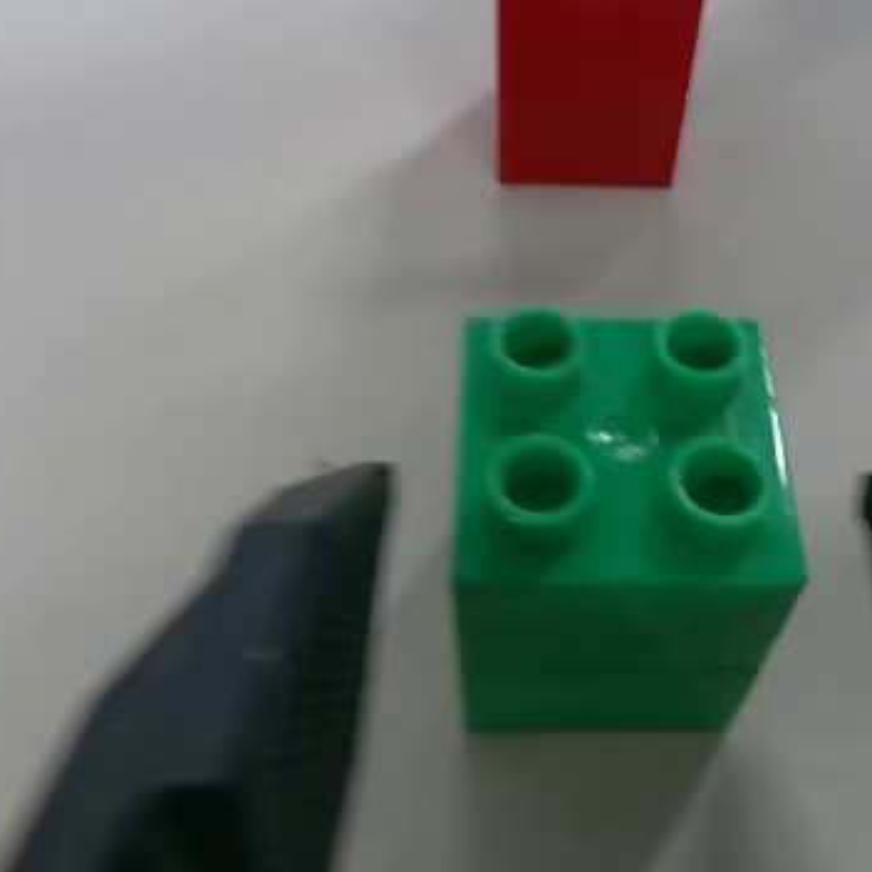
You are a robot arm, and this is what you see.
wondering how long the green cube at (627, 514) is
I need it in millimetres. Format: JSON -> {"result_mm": 48}
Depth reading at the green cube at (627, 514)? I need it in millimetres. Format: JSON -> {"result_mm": 91}
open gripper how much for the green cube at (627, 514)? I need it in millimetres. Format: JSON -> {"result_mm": 32}
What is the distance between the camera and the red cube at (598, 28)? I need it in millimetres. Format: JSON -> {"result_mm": 159}
